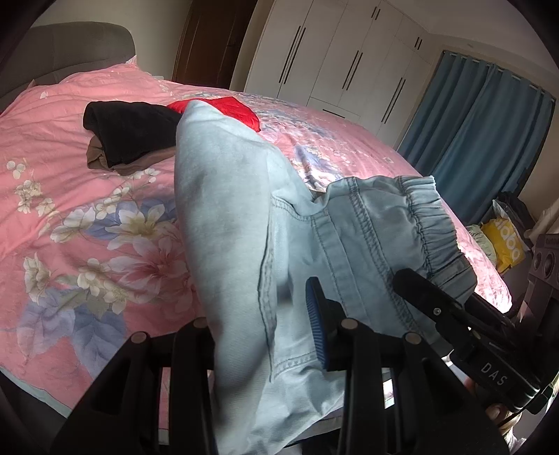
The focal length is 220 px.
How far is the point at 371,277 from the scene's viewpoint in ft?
0.43

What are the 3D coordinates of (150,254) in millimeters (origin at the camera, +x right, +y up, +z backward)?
(-180, -35, -258)

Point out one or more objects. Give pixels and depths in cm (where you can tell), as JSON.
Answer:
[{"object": "yellow bag", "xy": [503, 245]}, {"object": "pink floral cover", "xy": [87, 217]}, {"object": "black folded garment", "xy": [129, 130], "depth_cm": 34.1}, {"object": "elastic waistband", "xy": [433, 224], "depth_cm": 12.6}]

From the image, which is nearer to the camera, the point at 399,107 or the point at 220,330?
the point at 220,330

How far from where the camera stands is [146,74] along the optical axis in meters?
0.81

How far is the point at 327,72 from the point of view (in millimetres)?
1950

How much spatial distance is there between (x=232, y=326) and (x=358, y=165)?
78.3 centimetres

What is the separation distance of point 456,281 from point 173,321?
0.28 meters

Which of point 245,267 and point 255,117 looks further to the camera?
point 255,117

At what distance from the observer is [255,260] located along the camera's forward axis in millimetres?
80

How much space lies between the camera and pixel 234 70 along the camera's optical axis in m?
2.17

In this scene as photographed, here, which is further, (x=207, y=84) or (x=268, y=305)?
(x=207, y=84)

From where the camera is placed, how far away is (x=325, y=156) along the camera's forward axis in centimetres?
68.6

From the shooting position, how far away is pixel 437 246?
12.3 centimetres

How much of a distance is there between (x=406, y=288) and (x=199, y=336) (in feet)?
0.39

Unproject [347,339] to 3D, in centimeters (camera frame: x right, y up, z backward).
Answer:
(2.5, -4.1, -7.0)

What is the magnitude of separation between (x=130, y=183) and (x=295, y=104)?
1392 millimetres

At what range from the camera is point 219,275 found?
0.07 metres
